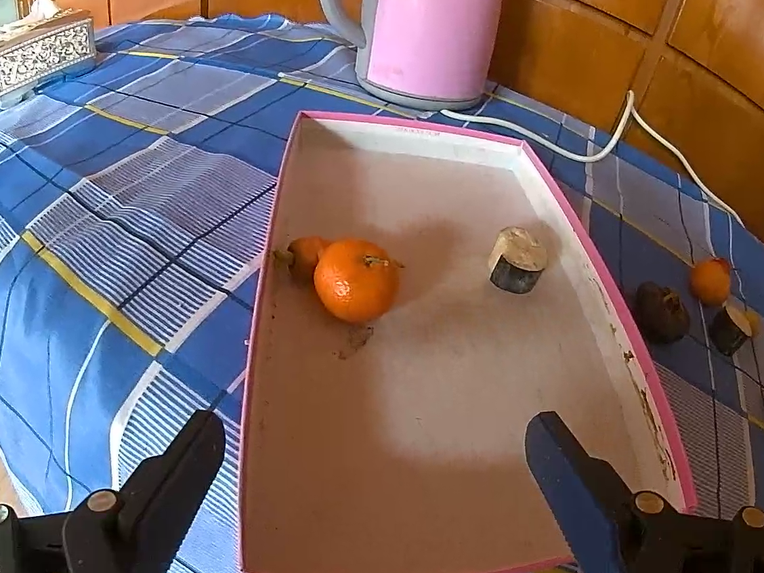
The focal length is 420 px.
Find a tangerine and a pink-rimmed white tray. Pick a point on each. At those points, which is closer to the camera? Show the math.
Tangerine: at (356, 279), depth ≈ 17.7 cm
Pink-rimmed white tray: at (386, 475), depth ≈ 15.3 cm
Depths: 15.3 < 17.7
Closer to the camera: pink-rimmed white tray
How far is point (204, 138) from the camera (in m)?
0.30
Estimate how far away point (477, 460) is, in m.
0.16
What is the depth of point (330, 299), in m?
0.18
